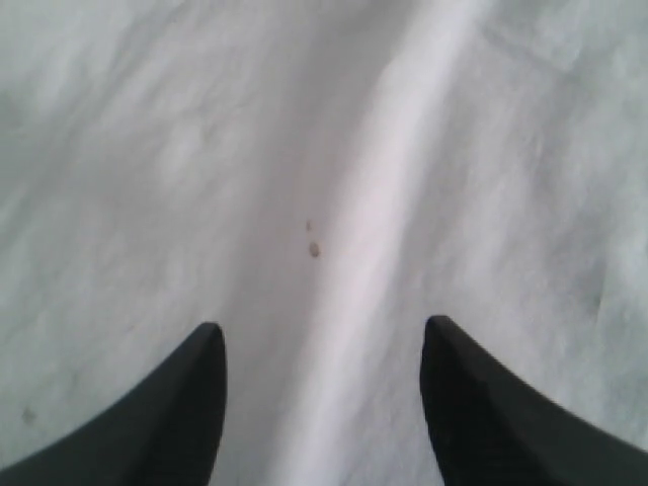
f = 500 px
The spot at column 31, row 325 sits 17.0 cm from the camera.
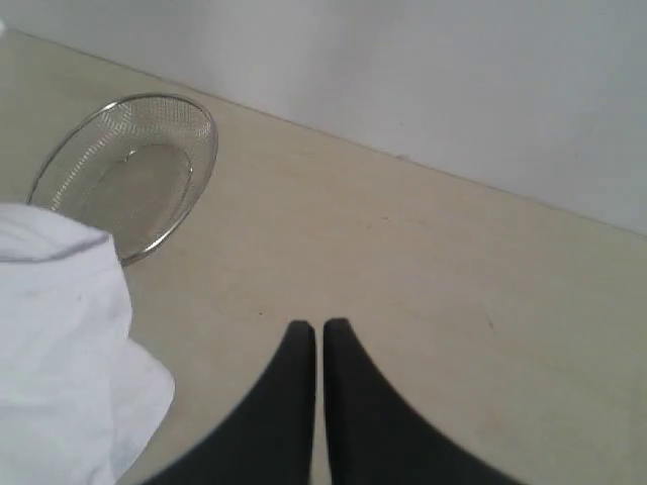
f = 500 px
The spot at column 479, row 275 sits 63.3 cm from the camera.
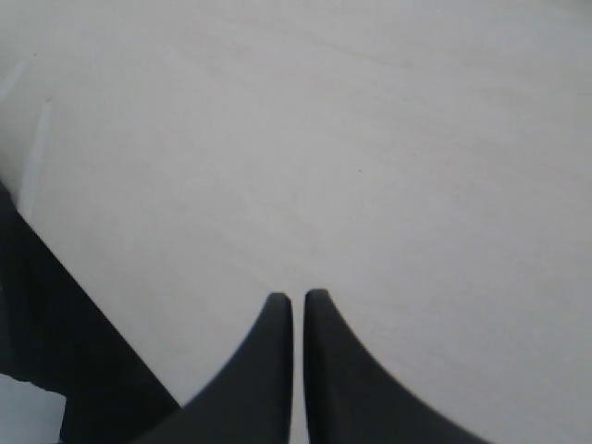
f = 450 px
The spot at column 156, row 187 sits 35.1 cm from the camera.
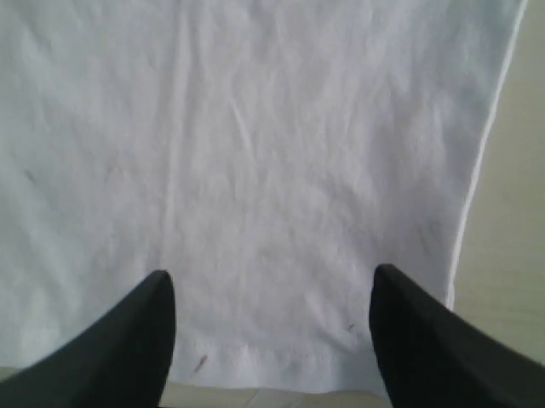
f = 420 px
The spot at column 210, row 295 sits 19.8 cm from the camera.
